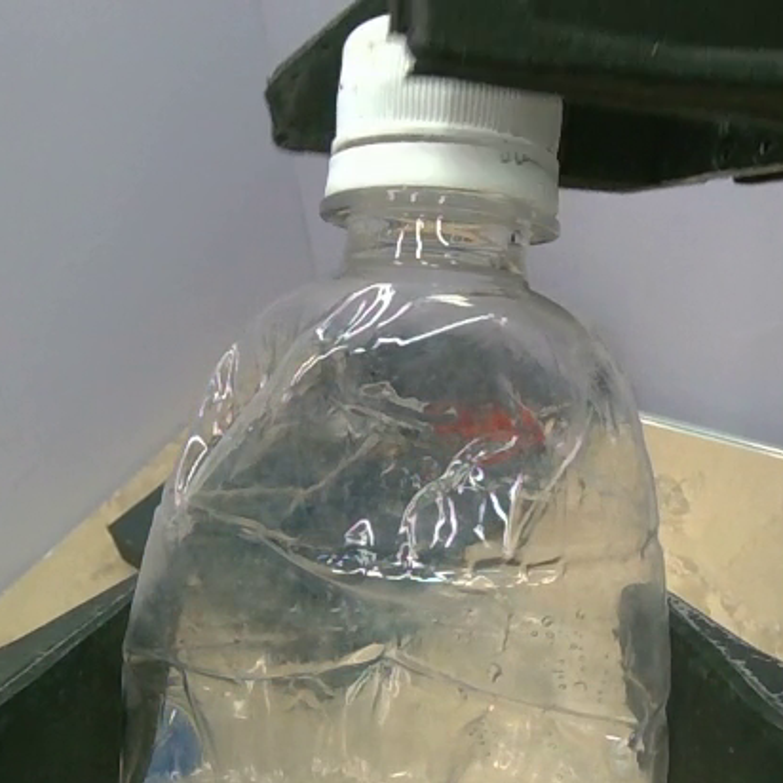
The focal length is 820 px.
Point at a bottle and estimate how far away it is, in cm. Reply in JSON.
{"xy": [394, 647], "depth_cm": 9.9}
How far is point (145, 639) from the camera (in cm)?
10.8
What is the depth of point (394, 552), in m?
0.099
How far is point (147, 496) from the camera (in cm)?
77.5
